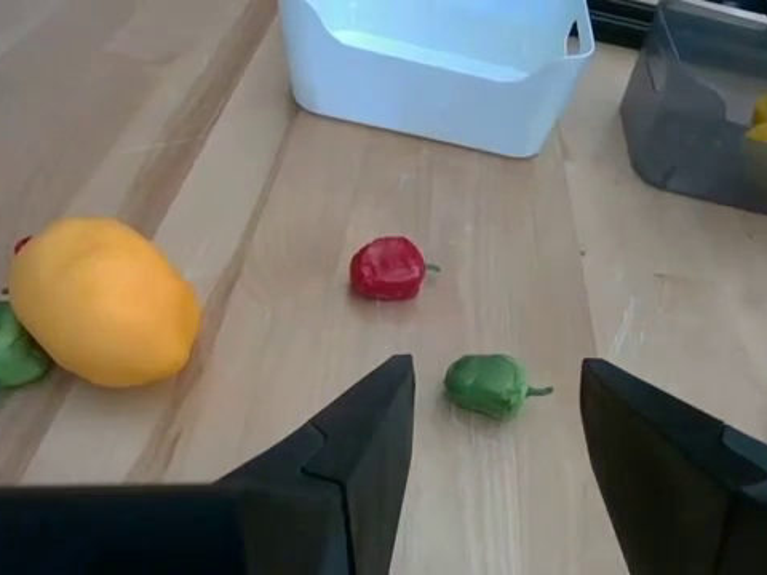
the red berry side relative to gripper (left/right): left
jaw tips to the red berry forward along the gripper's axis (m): 0.150
